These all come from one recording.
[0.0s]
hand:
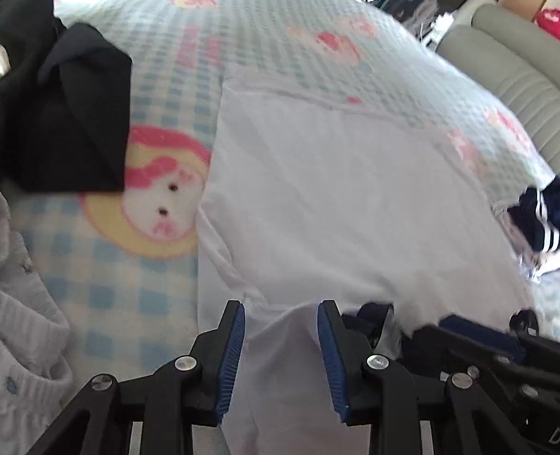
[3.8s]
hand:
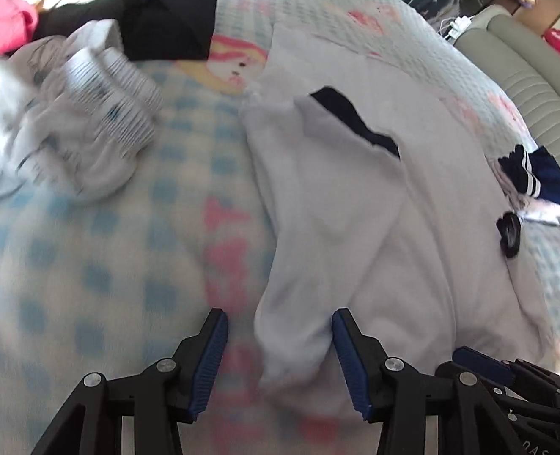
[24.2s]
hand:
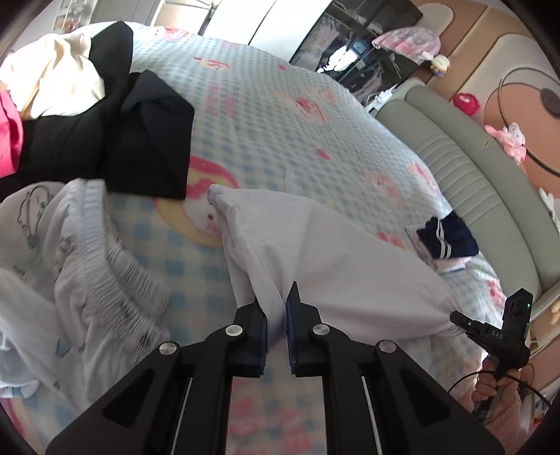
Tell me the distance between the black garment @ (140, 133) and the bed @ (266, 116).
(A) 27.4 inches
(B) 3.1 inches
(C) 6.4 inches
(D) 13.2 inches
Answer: D
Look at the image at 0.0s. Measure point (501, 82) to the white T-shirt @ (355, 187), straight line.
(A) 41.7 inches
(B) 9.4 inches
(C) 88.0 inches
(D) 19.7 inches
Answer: A
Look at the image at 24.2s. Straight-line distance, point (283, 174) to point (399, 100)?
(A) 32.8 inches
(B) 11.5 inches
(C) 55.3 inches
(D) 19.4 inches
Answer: C
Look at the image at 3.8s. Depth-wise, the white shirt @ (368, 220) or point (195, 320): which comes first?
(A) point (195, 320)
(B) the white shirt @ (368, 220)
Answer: A
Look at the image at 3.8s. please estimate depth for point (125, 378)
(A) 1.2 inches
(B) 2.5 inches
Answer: B
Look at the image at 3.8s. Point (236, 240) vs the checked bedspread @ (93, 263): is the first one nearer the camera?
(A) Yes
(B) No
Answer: B
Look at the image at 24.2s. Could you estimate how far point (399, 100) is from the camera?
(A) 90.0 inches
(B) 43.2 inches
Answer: B
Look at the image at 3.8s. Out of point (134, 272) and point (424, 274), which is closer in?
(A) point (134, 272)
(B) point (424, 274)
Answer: A
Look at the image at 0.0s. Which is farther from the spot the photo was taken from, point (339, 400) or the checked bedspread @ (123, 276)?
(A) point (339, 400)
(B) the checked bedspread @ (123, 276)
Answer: B
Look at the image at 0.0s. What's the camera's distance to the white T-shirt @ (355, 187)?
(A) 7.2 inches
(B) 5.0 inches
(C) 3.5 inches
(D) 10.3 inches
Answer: D
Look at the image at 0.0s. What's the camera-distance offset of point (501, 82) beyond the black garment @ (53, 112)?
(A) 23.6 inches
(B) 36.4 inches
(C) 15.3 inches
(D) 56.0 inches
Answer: A
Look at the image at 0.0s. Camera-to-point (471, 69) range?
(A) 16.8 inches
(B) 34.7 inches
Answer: B
